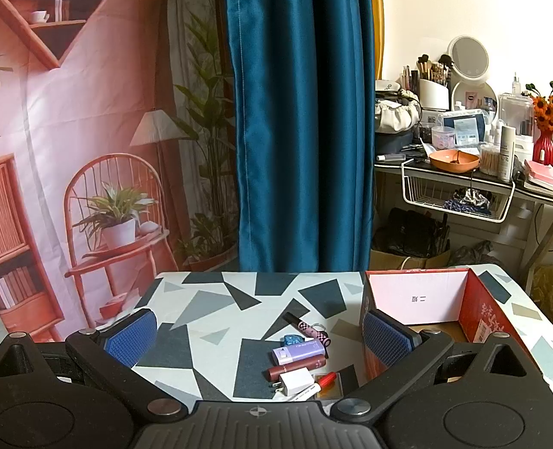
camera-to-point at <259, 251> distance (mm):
828
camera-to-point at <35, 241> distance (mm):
775
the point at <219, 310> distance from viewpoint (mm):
675
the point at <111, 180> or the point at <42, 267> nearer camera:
point at <42, 267>
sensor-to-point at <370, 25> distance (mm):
774
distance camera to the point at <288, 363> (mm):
496
